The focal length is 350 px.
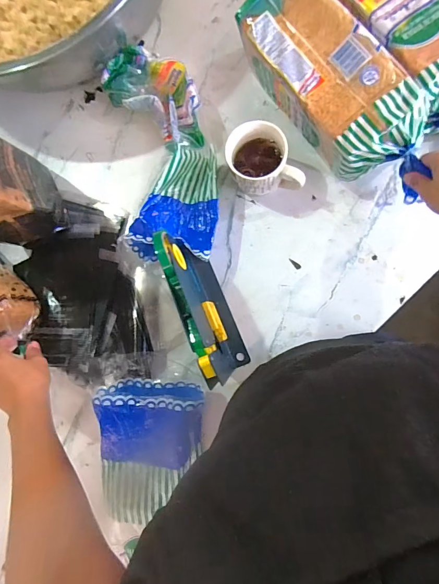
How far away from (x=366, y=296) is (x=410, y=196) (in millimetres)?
153

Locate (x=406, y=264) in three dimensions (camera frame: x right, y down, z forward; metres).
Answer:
(0.283, -0.041, 0.525)

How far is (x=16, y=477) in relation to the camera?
15.17 inches

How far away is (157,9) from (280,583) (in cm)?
79.6

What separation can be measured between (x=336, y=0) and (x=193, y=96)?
0.748ft

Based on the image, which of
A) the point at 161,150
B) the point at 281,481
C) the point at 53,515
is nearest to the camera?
the point at 281,481

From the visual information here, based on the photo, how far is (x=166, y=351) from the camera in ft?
1.881

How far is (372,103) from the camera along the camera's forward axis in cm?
44.4

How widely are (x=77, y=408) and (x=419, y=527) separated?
575mm

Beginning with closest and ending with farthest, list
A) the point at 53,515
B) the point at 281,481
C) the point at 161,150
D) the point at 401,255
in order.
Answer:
1. the point at 281,481
2. the point at 53,515
3. the point at 401,255
4. the point at 161,150

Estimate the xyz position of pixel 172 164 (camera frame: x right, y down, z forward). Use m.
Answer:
(-0.072, -0.195, 0.531)

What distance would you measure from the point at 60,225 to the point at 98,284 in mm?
125

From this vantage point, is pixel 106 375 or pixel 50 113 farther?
pixel 50 113

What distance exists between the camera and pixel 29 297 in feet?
1.934

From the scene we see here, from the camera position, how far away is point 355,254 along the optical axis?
54.0 centimetres

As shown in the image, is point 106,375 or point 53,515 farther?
point 106,375

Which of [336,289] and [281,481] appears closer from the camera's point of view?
[281,481]

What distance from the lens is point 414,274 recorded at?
1.711 ft

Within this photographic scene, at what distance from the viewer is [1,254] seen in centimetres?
63.5

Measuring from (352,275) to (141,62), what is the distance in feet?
1.572

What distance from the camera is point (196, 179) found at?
561mm

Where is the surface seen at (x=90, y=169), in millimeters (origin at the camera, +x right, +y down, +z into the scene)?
(-233, -222, 628)

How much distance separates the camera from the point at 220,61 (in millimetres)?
589
